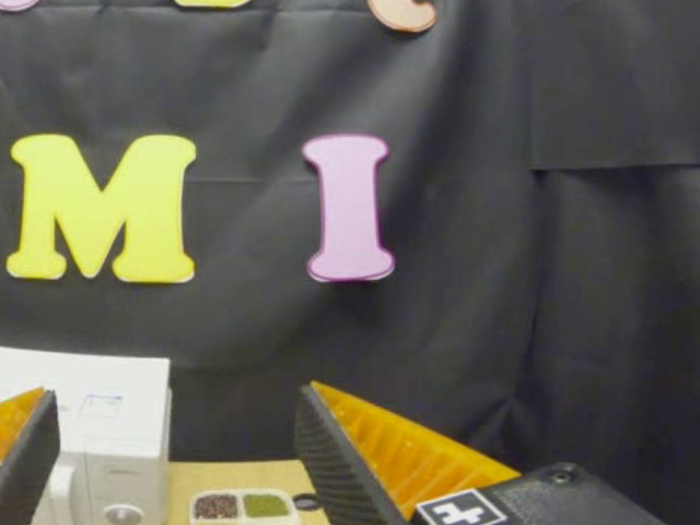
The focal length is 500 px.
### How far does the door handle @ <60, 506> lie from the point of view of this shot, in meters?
~0.382 meters

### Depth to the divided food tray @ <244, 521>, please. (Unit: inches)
~24.7 inches

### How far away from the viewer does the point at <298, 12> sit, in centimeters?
~86.7 centimeters

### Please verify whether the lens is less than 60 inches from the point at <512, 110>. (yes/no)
Yes

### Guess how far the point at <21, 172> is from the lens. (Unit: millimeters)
~724 millimeters

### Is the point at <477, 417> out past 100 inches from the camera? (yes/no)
No

